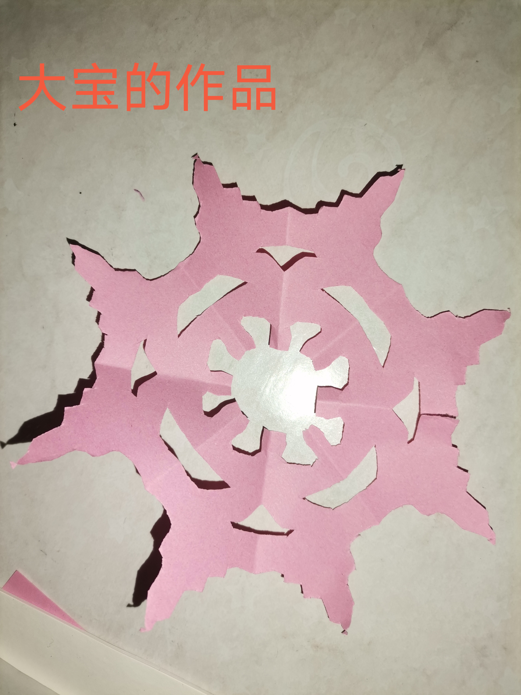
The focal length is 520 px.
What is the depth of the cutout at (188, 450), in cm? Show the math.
Edges: (164, 412), (217, 481)
Real size ≈ 3.8 cm
Apparent size = sqrt((217 - 164)^2 + (481 - 412)^2) = 87 px
Depth = focal length * real size / apparent size = 520 * 3.8 / 87 = 22.7 cm
